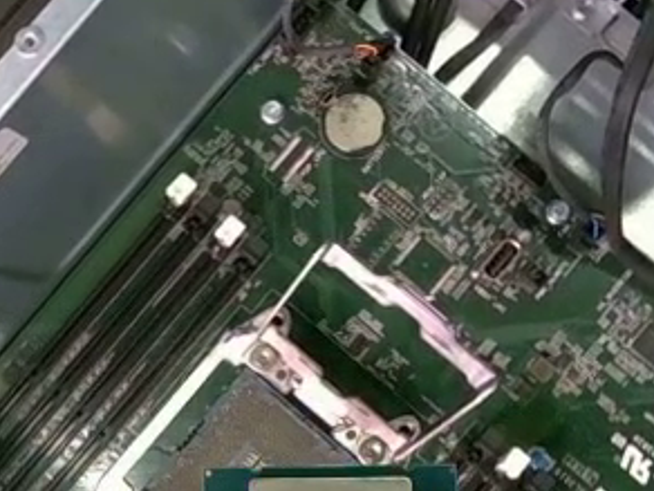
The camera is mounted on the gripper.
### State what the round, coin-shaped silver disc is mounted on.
On the green circuit board

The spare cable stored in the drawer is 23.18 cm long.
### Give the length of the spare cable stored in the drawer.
The spare cable is 23.18 cm long.

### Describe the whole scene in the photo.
The photo looks down into an open computer case with a green circuit board covered in small components. An open socket with a raised metal frame sits near the lower middle, with a row of long dark slots to its left. Black cables run across the upper right, and a chip with a metal top is partly visible at the bottom edge.

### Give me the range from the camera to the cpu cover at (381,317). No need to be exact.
30 centimetres

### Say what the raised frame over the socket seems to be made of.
It seems to be made of shiny metal.

